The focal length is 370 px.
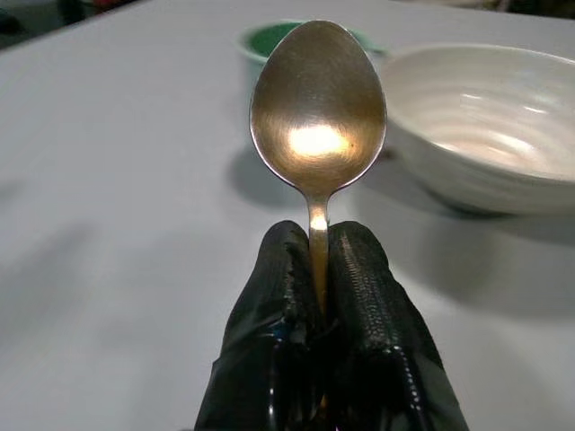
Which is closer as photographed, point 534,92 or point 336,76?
point 336,76

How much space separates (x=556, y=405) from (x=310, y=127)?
0.15m

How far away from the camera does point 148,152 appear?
0.28 m

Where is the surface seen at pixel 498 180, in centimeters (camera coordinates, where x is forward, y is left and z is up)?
(17.0, -9.9, 1.5)

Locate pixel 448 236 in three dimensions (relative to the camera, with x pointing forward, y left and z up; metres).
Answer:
(0.220, -0.097, -0.015)

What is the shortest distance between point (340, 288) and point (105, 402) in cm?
13.6

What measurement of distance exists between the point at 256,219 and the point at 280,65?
12.4 centimetres

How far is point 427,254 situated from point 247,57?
0.529 ft

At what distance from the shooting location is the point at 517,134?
0.27 meters

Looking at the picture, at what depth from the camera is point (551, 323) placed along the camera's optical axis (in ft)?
0.59

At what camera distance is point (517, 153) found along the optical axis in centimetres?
25.9

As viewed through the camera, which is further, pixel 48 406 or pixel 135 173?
pixel 135 173

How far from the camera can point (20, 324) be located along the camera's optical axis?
17.9 cm

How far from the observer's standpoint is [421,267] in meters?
0.20

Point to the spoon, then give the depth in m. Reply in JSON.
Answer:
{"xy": [317, 117], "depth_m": 0.119}

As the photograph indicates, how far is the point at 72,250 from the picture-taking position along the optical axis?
21.3 centimetres

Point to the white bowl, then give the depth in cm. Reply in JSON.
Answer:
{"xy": [481, 126], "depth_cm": 27.5}

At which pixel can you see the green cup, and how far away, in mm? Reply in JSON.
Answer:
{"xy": [269, 38], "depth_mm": 254}

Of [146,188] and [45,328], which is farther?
[146,188]

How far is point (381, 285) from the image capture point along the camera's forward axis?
0.07 metres
